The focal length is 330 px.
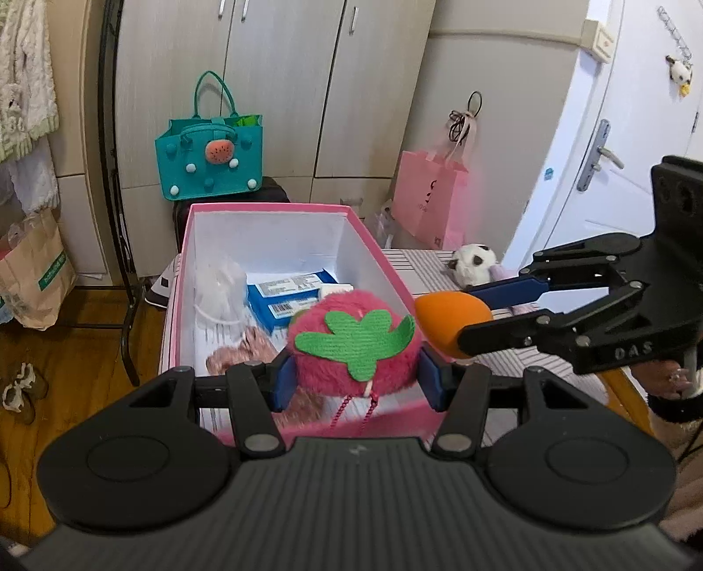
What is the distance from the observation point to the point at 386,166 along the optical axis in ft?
4.17

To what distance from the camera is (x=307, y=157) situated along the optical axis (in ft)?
3.63

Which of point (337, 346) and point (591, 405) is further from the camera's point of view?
point (337, 346)

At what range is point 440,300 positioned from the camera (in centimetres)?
19.2

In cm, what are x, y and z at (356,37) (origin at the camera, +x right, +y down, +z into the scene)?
(0.5, -77.6, 88.8)

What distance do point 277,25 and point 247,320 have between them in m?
0.91

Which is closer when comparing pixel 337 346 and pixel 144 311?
pixel 337 346

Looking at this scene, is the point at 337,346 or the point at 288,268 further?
the point at 288,268

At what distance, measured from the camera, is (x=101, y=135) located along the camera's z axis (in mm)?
571

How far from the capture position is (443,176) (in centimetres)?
91.5

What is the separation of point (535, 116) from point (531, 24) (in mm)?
280

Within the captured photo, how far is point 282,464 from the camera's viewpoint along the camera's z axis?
50mm

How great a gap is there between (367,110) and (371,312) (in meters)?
1.11

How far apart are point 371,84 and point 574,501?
47.61 inches

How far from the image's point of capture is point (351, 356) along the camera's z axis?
12.8 cm

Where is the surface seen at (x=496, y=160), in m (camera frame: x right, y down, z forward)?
(0.390, -0.306, 0.813)

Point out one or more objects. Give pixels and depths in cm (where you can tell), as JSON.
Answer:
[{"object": "panda plush", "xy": [475, 264], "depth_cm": 49.3}, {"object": "pink box", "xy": [378, 251], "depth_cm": 35.2}, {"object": "fluffy pink strawberry plush", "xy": [352, 341], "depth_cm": 13.1}, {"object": "white mesh pouch", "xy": [220, 288]}, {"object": "blue-and-white packet", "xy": [286, 299], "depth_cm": 38.3}, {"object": "teal felt bag", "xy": [211, 154], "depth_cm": 74.6}]

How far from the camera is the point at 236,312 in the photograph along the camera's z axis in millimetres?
328
